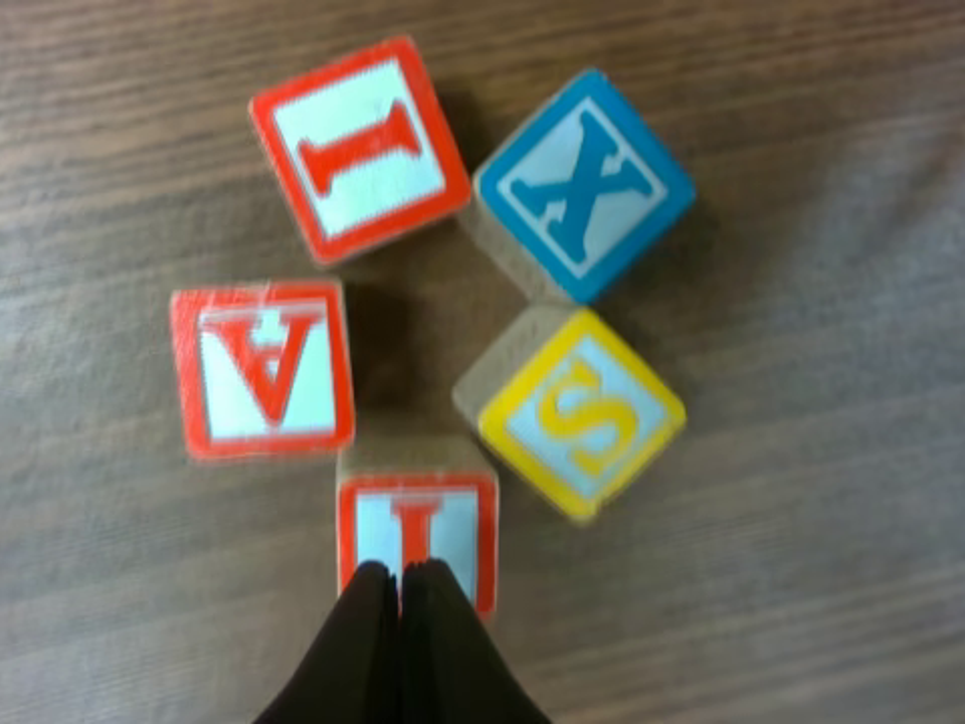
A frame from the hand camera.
To fit around the red-lettered wooden cube at (350, 121), the fingers should spread 2.9 cm.
Along the camera's viewing axis, the small wooden cube at (417, 493) is 11.6 cm out.
